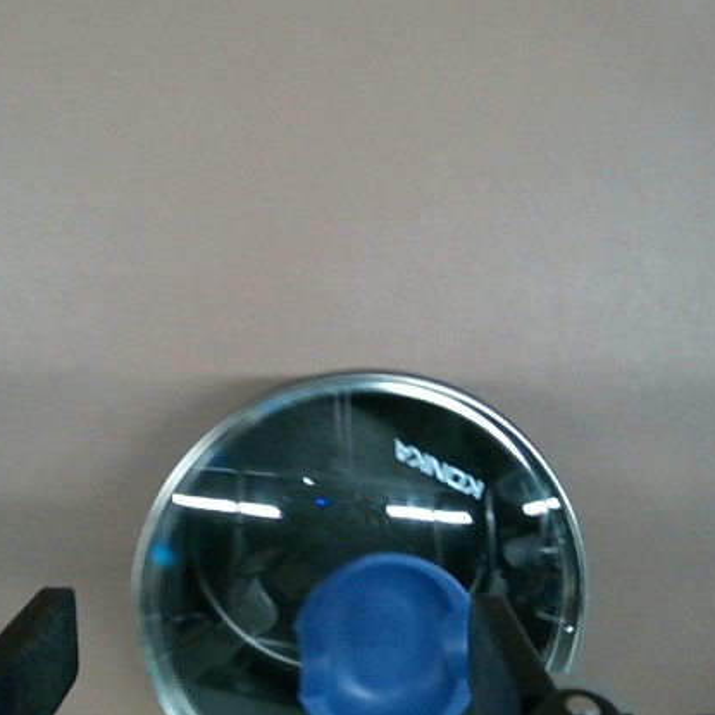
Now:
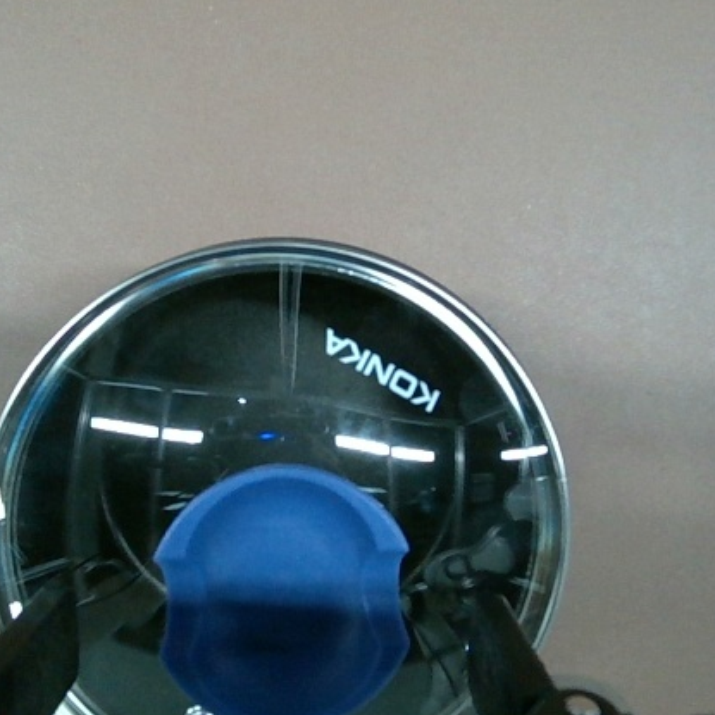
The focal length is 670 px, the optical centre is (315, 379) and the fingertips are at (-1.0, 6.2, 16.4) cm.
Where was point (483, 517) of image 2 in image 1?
[512, 562]
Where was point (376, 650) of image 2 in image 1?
[454, 682]
